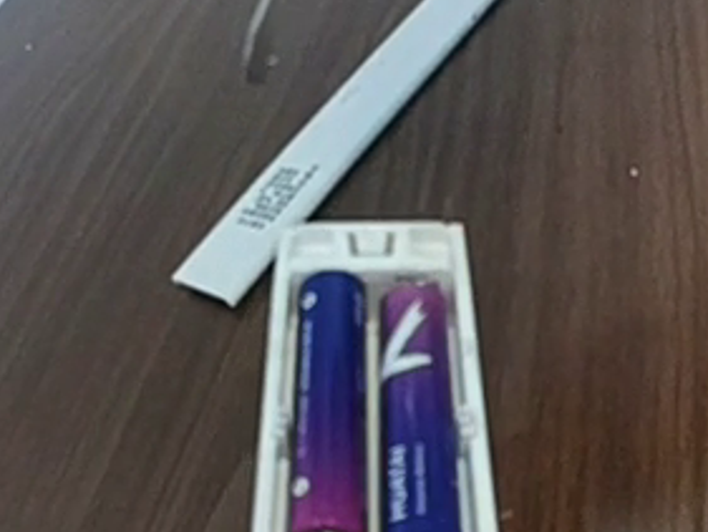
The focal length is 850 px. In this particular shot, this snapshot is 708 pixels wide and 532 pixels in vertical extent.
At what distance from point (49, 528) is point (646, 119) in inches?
7.46

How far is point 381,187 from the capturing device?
239mm

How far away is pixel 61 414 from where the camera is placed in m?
0.236

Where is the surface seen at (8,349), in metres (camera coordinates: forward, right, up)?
(0.274, -0.118, -0.027)

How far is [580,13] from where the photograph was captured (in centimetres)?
25.8

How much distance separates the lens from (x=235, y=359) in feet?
0.714

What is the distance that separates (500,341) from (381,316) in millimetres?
69

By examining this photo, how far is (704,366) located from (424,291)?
2.75 inches

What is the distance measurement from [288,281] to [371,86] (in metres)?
0.158

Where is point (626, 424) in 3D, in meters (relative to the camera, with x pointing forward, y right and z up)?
(0.156, 0.053, -0.030)

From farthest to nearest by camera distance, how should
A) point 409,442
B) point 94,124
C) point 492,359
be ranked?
point 94,124 > point 492,359 > point 409,442

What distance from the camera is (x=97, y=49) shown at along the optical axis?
43.5 centimetres

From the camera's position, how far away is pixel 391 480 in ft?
0.330

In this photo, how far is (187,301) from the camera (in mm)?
245

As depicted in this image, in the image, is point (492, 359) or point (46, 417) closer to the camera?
point (492, 359)

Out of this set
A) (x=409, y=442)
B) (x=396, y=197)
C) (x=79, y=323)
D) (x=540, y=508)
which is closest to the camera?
(x=409, y=442)

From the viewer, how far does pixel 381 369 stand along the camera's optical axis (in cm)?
11.5

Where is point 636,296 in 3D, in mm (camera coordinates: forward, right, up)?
(175, 60, -6)

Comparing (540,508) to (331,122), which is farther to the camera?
(331,122)

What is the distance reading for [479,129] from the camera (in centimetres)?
23.7

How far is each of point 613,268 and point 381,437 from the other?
0.096 meters

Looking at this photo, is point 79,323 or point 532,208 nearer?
point 532,208
